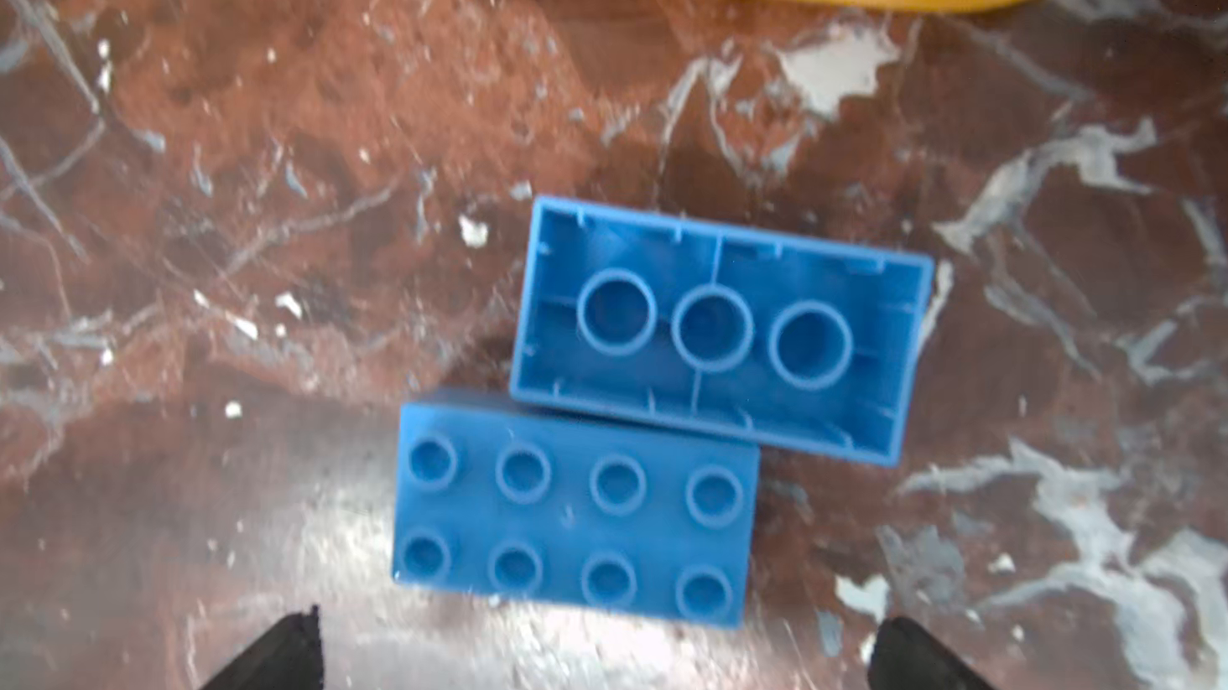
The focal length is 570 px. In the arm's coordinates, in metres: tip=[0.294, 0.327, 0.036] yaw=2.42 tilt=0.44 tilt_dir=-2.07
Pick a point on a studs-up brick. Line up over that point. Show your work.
Studs-up brick: at (574, 508)
Where the gripper would land: (584, 622)
Error right in the picture: about -0.002 m
Error up in the picture: about 0.019 m
Picture right, in the arm's axes = (cos(yaw), sin(yaw)) = (cos(2.42), sin(2.42)) = (-0.751, 0.661)
Picture up, in the arm's axes = (-sin(yaw), cos(yaw)) = (-0.661, -0.751)
Move = error right * picture right + error up * picture up = -0.002 * (-0.751, 0.661) + 0.019 * (-0.661, -0.751) = (-0.011, -0.016) m
Target = tip + move = (0.294, 0.327) + (-0.011, -0.016) = (0.283, 0.311) m
Length of the move = sqrt((-0.011)^2 + (-0.016)^2) = 0.019 m
Lined up to begin with (within 0.02 m)? 0.019 < 0.02, so yes
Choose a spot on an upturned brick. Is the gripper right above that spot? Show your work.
Upturned brick: at (714, 329)
Where the gripper would land: (584, 622)
Error right in the picture: about 0.023 m
Error up in the picture: about 0.048 m
Picture right, in the arm's axes = (cos(yaw), sin(yaw)) = (cos(2.42), sin(2.42)) = (-0.751, 0.661)
Picture up, in the arm's axes = (-sin(yaw), cos(yaw)) = (-0.661, -0.751)
Move = error right * picture right + error up * picture up = 0.023 * (-0.751, 0.661) + 0.048 * (-0.661, -0.751) = (-0.049, -0.021) m
Target = tip + move = (0.294, 0.327) + (-0.049, -0.021) = (0.245, 0.306) m
Length of the move = sqrt((-0.049)^2 + (-0.021)^2) = 0.053 m
Lined up (within 0.02 m)? 0.053 >= 0.02, so no
